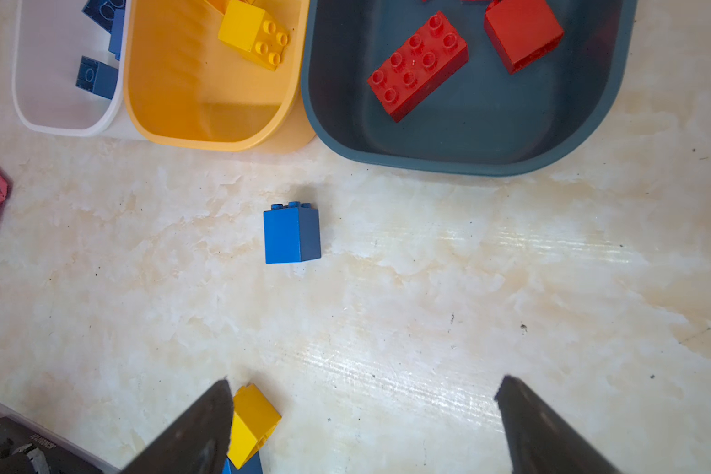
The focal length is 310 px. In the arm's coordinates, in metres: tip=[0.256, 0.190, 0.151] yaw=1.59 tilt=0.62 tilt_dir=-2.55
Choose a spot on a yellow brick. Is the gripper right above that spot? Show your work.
Yellow brick: pixel (250, 30)
Where the gripper would land: (431, 304)
Error right in the image ≈ -0.132 m
Error up in the image ≈ 0.197 m
Image right, in the arm's axes = (cos(yaw), sin(yaw)) = (cos(1.59), sin(1.59)) = (-0.019, 1.000)
Image up, in the arm's axes = (-sin(yaw), cos(yaw)) = (-1.000, -0.019)
Move = error right × image right + error up × image up = -0.132 × (-0.019, 1.000) + 0.197 × (-1.000, -0.019) = (-0.194, -0.136) m
Target = tip + move = (0.256, 0.190) + (-0.194, -0.136) = (0.062, 0.054) m
Distance to move = √((-0.194)² + (-0.136)²) = 0.237 m
Lined up (within 0.02 m)? 0.237 ≥ 0.02, so no
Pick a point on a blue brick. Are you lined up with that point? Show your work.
Blue brick: pixel (293, 243)
Where the gripper would land: (431, 304)
Error right in the image ≈ -0.096 m
Error up in the image ≈ 0.041 m
Image right, in the arm's axes = (cos(yaw), sin(yaw)) = (cos(1.59), sin(1.59)) = (-0.019, 1.000)
Image up, in the arm's axes = (-sin(yaw), cos(yaw)) = (-1.000, -0.019)
Move = error right × image right + error up × image up = -0.096 × (-0.019, 1.000) + 0.041 × (-1.000, -0.019) = (-0.039, -0.097) m
Target = tip + move = (0.256, 0.190) + (-0.039, -0.097) = (0.217, 0.093) m
Distance to move = √((-0.039)² + (-0.097)²) = 0.105 m
Lined up (within 0.02 m)? 0.105 ≥ 0.02, so no
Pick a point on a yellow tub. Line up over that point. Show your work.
Yellow tub: pixel (204, 100)
Where the gripper would land: (431, 304)
Error right in the image ≈ -0.213 m
Error up in the image ≈ 0.168 m
Image right, in the arm's axes = (cos(yaw), sin(yaw)) = (cos(1.59), sin(1.59)) = (-0.019, 1.000)
Image up, in the arm's axes = (-sin(yaw), cos(yaw)) = (-1.000, -0.019)
Move = error right × image right + error up × image up = -0.213 × (-0.019, 1.000) + 0.168 × (-1.000, -0.019) = (-0.164, -0.216) m
Target = tip + move = (0.256, 0.190) + (-0.164, -0.216) = (0.092, -0.026) m
Distance to move = √((-0.164)² + (-0.216)²) = 0.271 m
Lined up before the move (within 0.02 m)? 0.271 ≥ 0.02, so no
